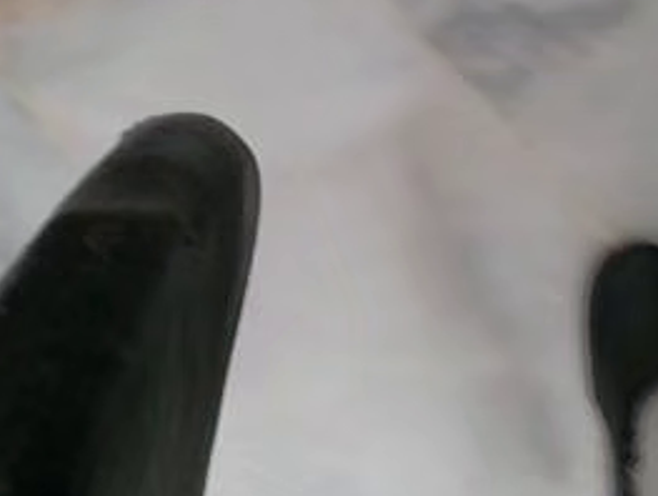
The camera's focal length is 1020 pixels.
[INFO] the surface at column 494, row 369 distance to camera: 654 millimeters.
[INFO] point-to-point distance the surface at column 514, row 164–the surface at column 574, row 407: 157 millimeters.
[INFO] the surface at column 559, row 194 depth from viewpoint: 638 millimeters.
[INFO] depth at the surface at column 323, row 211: 681 millimeters.
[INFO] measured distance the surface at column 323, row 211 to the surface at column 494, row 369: 150 millimeters.
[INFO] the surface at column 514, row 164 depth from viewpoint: 645 millimeters.
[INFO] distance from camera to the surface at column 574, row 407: 641 millimeters.
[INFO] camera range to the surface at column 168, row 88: 707 millimeters.
